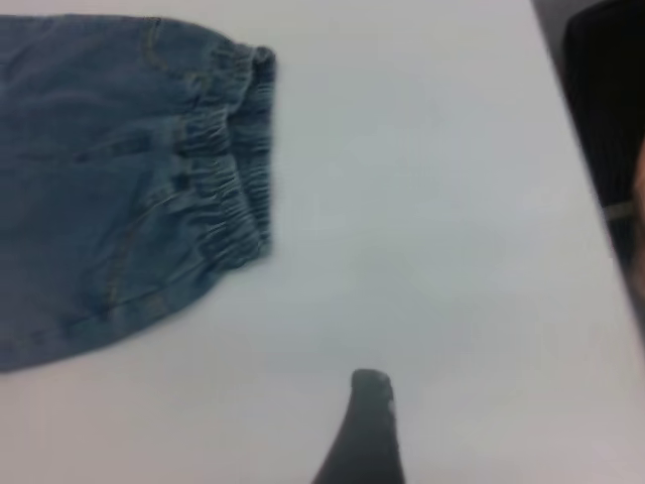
Input: Guess how far the waistband near x=227, y=171 is from the lens. Answer in m. Tell me briefly.
Output: About 0.486 metres from the camera.
Input: Which has more distance from the camera: pixel x=419, y=245 or pixel x=70, y=72? Tell me briefly.
Output: Pixel x=70, y=72 lies farther out.
Input: Where along the depth axis is pixel x=244, y=419, counting from the camera in m? Tell me briefly.
Output: About 0.414 metres.
Input: Work out how far pixel x=258, y=198 is from the camera's viewpoint. Answer in m. Tell me briefly.
Output: Roughly 0.482 metres from the viewpoint.
Input: Could you tell me how far apart pixel x=419, y=245 and the waistband near x=227, y=171 really are in m? Tell me briefly.
Output: Around 0.161 metres.
Input: Quick one: depth of pixel x=287, y=270 in m? Tell me briefly.
Output: 0.464 metres or so.
